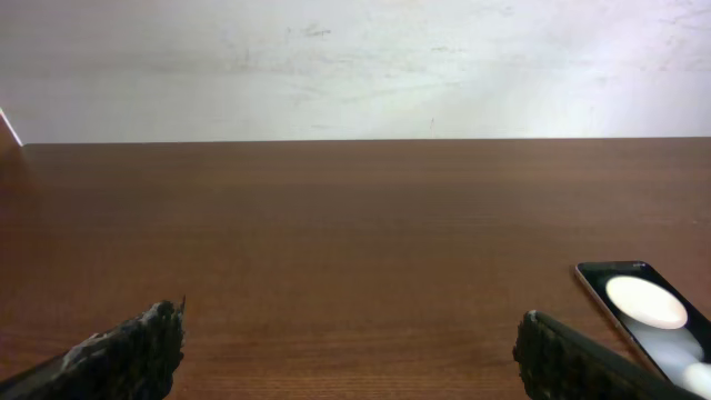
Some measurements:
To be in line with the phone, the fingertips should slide 9.7 inches to the right.
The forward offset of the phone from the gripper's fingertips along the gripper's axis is 5.8 inches.
